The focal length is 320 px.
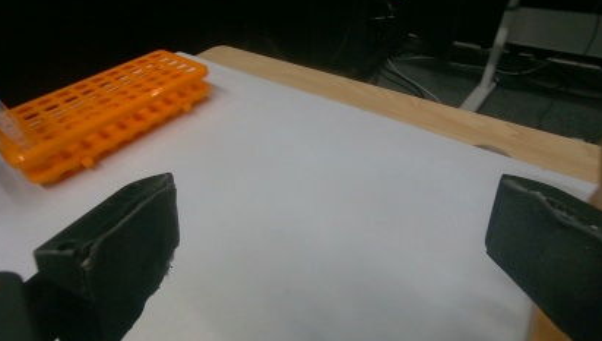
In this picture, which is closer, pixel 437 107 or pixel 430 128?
pixel 430 128

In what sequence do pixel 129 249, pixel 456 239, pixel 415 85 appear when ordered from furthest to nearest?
pixel 415 85 → pixel 456 239 → pixel 129 249

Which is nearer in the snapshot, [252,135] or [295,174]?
[295,174]

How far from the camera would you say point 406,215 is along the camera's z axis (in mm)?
280

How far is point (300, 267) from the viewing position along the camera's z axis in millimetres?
252

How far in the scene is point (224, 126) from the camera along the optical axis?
40.4 cm

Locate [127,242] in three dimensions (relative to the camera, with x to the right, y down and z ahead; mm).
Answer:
(-36, 15, 65)

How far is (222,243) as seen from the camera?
27.4 centimetres

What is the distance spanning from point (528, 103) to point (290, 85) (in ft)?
4.759

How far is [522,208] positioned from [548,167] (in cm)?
33.6

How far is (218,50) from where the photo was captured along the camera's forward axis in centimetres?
64.2

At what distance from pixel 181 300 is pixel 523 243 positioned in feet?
0.759

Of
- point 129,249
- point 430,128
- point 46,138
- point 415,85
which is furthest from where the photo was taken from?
point 415,85

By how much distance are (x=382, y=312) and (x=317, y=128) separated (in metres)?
0.226

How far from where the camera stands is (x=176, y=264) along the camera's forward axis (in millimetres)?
263

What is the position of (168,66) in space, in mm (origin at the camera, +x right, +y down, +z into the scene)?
(-185, -145, 440)

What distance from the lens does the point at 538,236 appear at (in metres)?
0.071

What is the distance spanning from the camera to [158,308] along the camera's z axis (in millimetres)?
236

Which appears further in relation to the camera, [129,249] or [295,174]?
[295,174]

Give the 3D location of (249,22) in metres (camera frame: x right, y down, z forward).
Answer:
(-0.251, -0.717, 1.528)

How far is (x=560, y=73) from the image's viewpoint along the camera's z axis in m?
1.632

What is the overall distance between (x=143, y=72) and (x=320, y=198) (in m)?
0.312

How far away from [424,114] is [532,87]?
1.543 meters
